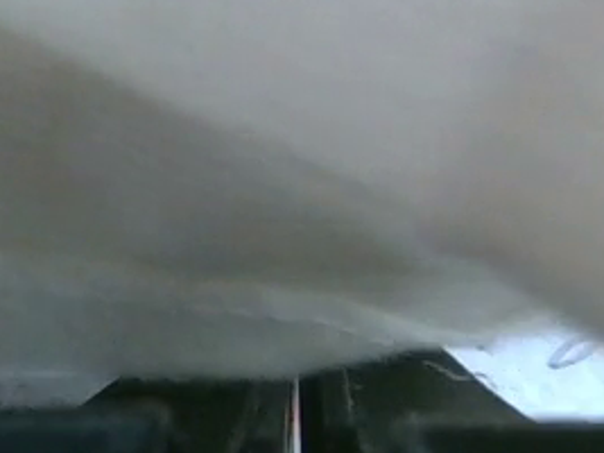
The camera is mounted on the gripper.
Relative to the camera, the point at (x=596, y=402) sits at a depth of 18.3 centimeters.
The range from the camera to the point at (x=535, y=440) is 3.4 centimeters.
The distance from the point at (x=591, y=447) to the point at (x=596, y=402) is 15.8 centimeters.
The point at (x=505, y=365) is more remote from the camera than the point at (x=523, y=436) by 15.2 centimeters.
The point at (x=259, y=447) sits 7.0 centimeters from the camera.
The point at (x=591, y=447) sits 3.3 centimeters from the camera.
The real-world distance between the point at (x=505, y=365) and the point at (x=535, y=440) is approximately 15.6 centimeters.
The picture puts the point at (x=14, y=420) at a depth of 3.5 centimeters.
